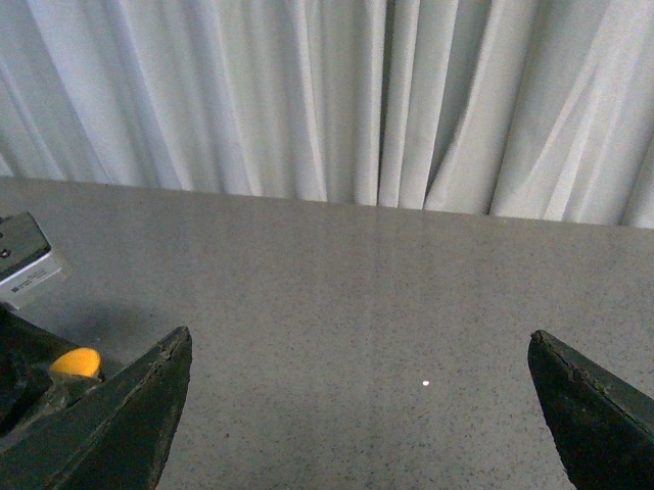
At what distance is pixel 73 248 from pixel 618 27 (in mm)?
756

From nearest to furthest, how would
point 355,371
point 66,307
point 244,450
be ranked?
point 244,450 → point 355,371 → point 66,307

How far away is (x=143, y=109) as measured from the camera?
688mm

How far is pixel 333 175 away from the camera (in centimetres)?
68.8

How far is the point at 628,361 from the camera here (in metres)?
0.391

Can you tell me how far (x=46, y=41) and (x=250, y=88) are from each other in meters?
0.343

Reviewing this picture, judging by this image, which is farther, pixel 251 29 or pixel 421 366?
pixel 251 29

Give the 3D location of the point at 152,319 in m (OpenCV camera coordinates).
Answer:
(-0.201, 0.080, 0.466)

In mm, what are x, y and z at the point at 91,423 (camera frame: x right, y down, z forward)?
(-39, 29, 66)

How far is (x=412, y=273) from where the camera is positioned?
0.528 metres

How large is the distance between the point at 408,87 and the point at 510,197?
0.222 metres

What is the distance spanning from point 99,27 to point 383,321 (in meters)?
0.642

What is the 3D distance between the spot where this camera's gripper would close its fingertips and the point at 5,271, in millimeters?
235

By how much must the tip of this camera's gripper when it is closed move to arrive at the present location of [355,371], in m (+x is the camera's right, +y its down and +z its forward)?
(0.019, 0.095, 0.295)

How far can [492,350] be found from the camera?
0.411m

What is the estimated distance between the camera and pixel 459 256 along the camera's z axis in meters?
0.557

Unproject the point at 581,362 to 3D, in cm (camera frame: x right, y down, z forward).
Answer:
(5.3, 2.4, 8.4)

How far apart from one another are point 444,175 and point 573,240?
208mm

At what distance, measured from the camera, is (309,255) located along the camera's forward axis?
1.872ft

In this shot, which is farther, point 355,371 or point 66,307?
point 66,307

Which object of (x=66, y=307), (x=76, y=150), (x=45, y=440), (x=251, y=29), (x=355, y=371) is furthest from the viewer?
(x=76, y=150)

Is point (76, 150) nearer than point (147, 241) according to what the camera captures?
No

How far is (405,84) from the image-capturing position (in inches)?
21.21

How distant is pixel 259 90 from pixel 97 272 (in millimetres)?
361

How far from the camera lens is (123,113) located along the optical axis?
2.405 ft

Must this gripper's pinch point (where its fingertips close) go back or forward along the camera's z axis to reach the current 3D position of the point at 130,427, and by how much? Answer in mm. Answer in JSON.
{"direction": "back", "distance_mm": 28}

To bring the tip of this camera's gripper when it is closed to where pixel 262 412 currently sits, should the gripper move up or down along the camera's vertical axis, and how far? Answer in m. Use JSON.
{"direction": "down", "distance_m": 0.122}
